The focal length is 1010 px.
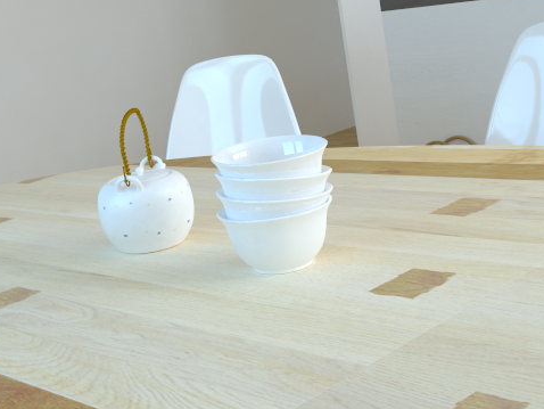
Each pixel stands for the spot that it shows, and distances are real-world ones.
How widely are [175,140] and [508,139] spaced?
0.89m

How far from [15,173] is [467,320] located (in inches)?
164

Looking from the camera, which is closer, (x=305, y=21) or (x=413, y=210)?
(x=413, y=210)

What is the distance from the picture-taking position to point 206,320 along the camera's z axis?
1.17 m

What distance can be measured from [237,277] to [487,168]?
59cm

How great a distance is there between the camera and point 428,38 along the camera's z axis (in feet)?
10.8

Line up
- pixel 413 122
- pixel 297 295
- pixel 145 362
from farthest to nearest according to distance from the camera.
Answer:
1. pixel 413 122
2. pixel 297 295
3. pixel 145 362

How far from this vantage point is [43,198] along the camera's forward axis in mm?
2056

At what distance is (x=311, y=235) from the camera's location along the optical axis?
50.6 inches

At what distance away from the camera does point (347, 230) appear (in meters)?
1.46

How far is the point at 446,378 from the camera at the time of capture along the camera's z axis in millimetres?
928

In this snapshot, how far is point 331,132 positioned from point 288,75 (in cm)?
54

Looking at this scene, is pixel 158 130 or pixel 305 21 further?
pixel 305 21

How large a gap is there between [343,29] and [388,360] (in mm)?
3738

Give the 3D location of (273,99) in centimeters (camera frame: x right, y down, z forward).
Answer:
(0, -28, 266)

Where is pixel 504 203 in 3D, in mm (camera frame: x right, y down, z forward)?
(332, -3, 1480)

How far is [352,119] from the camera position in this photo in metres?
6.75

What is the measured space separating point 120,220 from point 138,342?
37cm

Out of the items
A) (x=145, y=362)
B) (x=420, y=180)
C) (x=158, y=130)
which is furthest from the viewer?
(x=158, y=130)

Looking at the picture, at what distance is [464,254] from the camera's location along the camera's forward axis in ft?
4.18

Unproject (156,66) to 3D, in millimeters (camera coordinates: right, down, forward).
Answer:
(-641, -766, 5540)

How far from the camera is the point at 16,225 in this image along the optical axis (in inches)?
72.7

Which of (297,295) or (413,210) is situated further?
(413,210)
